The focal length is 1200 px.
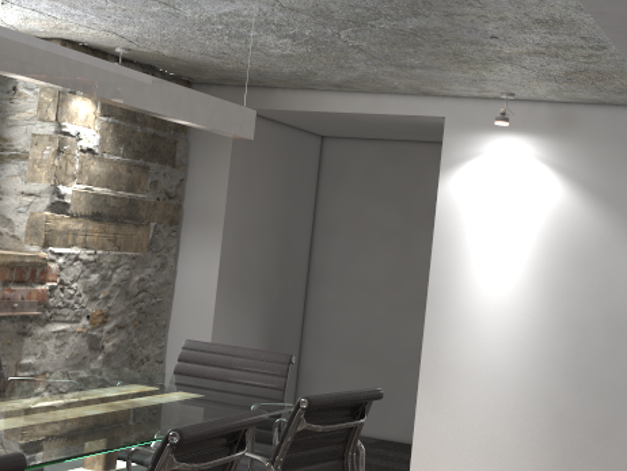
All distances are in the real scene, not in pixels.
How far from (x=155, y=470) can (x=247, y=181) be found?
4822 mm

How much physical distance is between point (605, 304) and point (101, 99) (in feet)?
11.4

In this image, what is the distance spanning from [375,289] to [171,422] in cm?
478

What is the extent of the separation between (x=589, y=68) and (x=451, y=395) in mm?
2115

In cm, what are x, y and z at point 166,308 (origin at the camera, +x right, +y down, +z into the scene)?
(-87, 43, 716)

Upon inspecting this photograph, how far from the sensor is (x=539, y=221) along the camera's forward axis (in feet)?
21.0

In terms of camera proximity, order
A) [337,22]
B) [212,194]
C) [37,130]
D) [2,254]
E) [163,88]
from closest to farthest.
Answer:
1. [163,88]
2. [337,22]
3. [2,254]
4. [37,130]
5. [212,194]

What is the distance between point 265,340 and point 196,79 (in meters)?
1.81

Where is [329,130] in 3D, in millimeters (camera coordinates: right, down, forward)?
(104, -696, 7985)

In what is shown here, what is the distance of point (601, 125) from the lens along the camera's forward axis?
6.30m

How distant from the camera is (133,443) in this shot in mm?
3104

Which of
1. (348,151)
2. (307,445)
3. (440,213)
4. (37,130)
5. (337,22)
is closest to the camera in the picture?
(307,445)

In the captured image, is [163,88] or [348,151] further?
[348,151]

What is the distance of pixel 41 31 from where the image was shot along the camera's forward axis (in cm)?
586

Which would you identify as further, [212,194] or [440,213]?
[212,194]

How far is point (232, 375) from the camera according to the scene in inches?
182

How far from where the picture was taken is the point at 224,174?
714 cm

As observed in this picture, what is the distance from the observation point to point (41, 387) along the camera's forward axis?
3924 mm

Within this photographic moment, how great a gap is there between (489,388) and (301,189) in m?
2.26

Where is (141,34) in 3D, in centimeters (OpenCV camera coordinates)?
(-80, -94, 560)

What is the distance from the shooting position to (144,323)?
6.95 metres

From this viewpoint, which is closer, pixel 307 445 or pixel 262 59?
pixel 307 445

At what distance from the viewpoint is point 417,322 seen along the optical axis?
806cm
